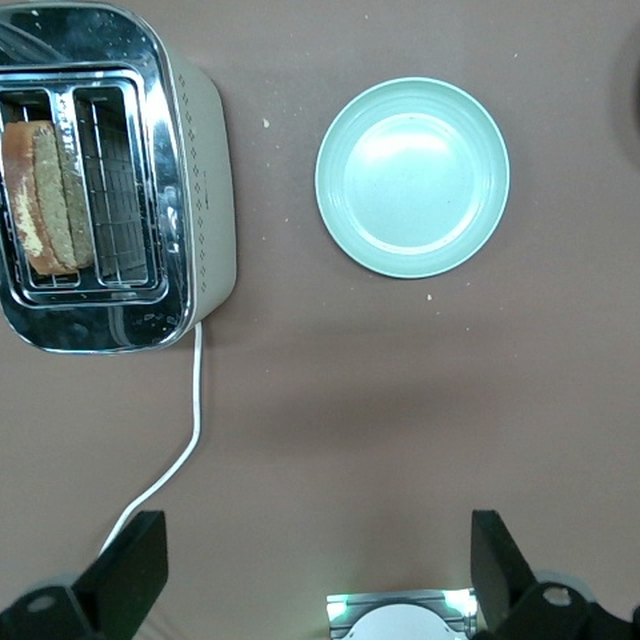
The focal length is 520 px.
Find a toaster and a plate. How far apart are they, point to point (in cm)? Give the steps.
Toaster: pixel (138, 116), depth ≈ 36.1 cm
Plate: pixel (412, 160), depth ≈ 53.7 cm
Offset across the image ≈ 21.4 cm
Depth offset = 53.7 - 36.1 = 17.6 cm
Distance = √(offset across the image² + depth offset²) = √(21.4² + 17.6²) = 27.7 cm
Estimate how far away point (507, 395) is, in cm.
60.7
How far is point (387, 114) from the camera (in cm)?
52.1
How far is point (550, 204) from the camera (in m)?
0.56
